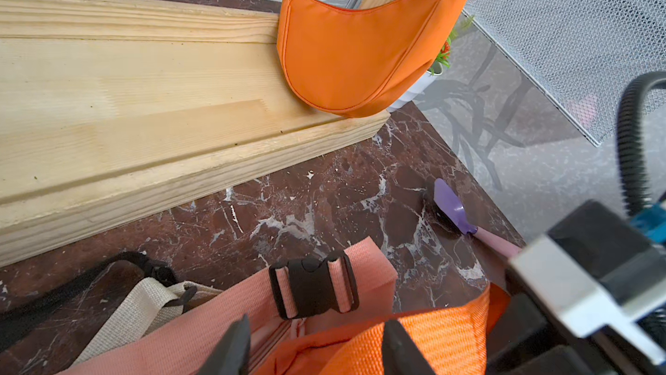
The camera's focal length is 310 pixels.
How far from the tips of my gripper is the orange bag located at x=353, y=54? 38.7 cm
